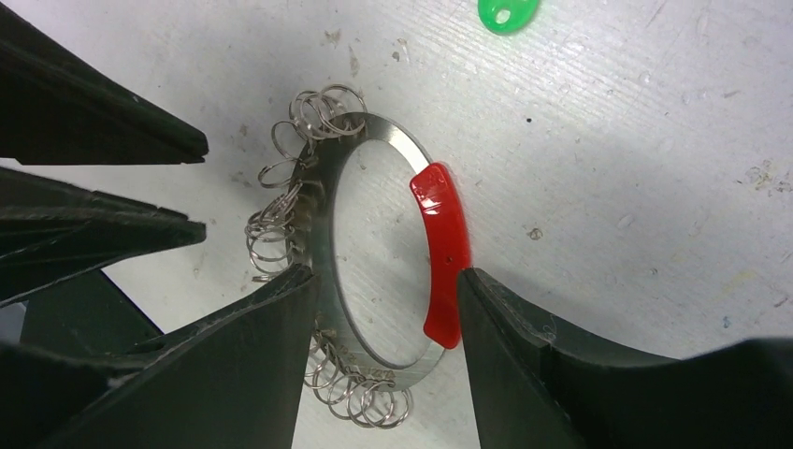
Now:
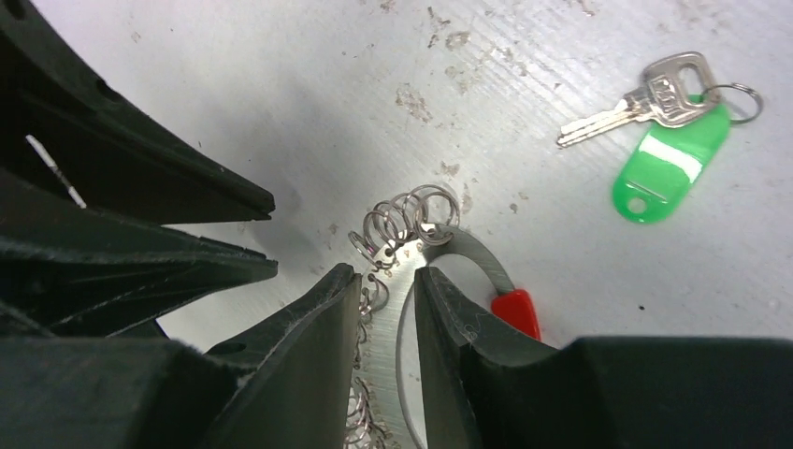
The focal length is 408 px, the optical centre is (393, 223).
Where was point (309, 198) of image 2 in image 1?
[217, 107]
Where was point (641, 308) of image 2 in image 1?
[528, 120]
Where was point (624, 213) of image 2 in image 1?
[492, 28]
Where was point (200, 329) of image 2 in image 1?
[148, 271]
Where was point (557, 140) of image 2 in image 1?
out of view
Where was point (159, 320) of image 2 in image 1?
[111, 274]
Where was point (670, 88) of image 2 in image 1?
out of view
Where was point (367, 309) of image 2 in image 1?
[287, 201]
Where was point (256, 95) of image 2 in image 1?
[154, 19]
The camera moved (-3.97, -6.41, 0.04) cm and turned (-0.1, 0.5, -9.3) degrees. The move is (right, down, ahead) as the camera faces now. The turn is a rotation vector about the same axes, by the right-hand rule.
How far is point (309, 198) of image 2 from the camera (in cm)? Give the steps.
Same point in image 1: (217, 107)
Lens distortion: small
Without the rotation = (217, 107) rotated by (0.1, -0.5, 9.3) degrees = (234, 78)
Parallax in y = 78 - 198 = -120 px
Pixels from centre = 78 - 223 = -145 px
Depth = (focal length × move down - pixels from centre × move ahead) / parallax = (408 × (-6.41) - (-145) × 0.04) / (-120) = (-2615.28 - (-5.8)) / (-120) = -2609.48 / (-120) = 21.7 cm
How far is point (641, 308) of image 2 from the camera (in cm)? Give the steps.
Same point in image 1: (528, 120)
Lens distortion: small
Without the rotation = (528, 120) rotated by (0.1, -0.5, 9.3) degrees = (539, 142)
Parallax in y = 142 - 308 = -166 px
Pixels from centre = 142 - 223 = -81 px
Depth = (focal length × move down - pixels from centre × move ahead) / parallax = (408 × (-6.41) - (-81) × 0.04) / (-166) = (-2615.28 - (-3.24)) / (-166) = -2612.04 / (-166) = 15.7 cm
